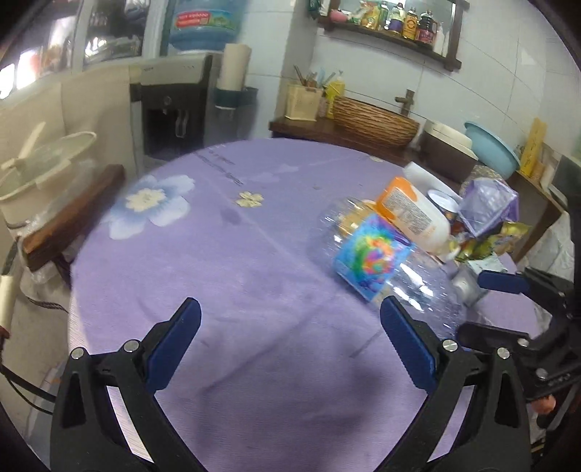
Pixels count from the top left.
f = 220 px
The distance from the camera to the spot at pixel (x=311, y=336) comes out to 6.8 inches.
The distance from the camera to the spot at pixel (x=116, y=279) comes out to 6.6 inches.
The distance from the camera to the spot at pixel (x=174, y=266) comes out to 7.9 inches.
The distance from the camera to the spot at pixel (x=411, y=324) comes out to 3.2 inches.
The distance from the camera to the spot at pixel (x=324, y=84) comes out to 38.7 inches.
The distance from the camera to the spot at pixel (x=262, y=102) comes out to 31.3 inches.
